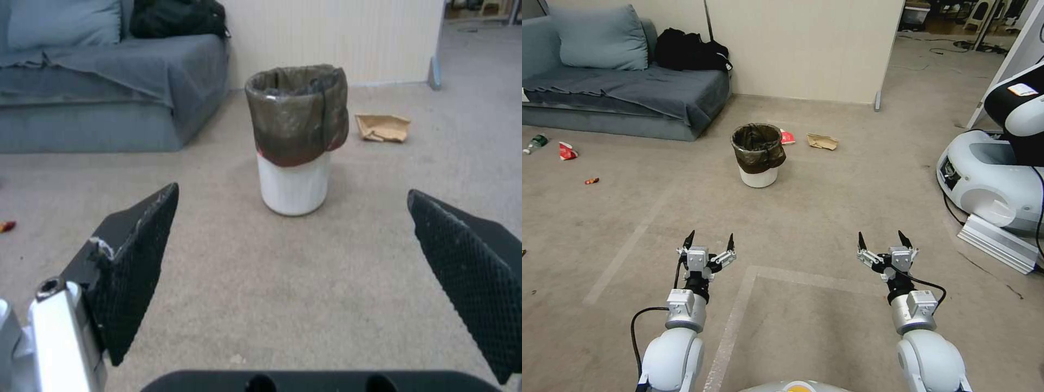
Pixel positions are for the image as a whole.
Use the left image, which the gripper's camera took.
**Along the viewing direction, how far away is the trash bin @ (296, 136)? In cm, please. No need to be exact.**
61 centimeters.

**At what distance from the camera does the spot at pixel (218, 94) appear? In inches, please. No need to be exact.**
57 inches.

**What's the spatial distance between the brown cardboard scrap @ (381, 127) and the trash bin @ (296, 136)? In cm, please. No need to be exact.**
56 centimeters.

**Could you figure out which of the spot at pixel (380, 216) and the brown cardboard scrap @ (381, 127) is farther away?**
The brown cardboard scrap @ (381, 127).

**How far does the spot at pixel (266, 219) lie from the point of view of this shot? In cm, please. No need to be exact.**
73 centimeters.

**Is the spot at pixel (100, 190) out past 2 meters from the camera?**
No.

